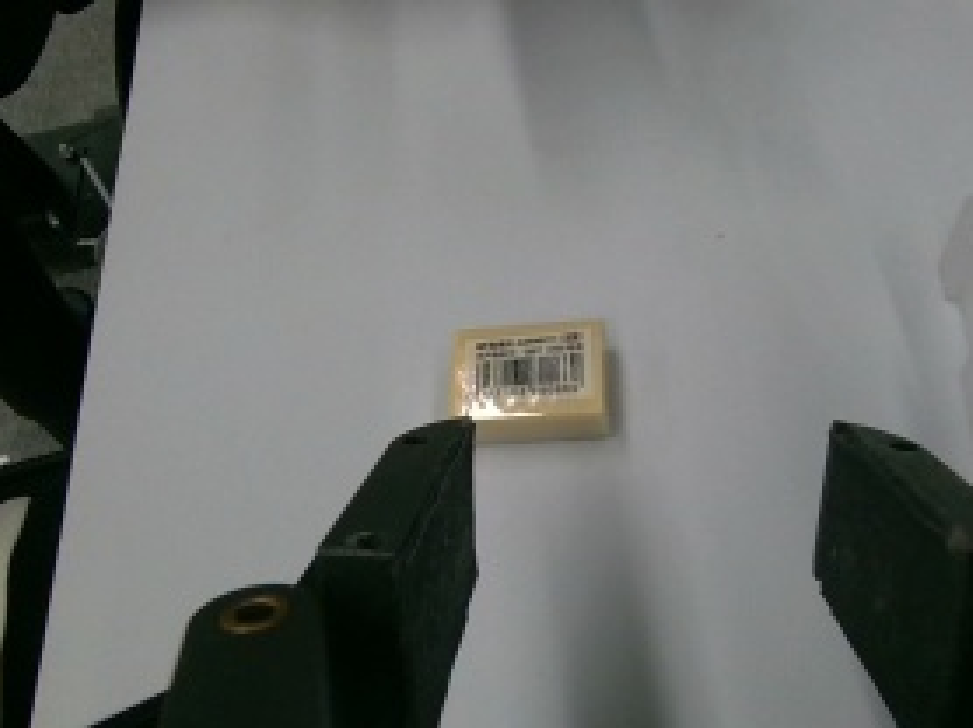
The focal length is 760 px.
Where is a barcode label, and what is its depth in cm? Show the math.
Position in the image: (530, 365)
Edges: (474, 364), (586, 364)
Size in pixels = 586 - 474 = 112 px
True size: about 2.4 cm
Distance from the camera = focal length * true size / size in pixels = 760 * 2.4 / 112 = 16.3 cm
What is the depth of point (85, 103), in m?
1.34
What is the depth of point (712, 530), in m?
0.15
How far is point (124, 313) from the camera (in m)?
0.20
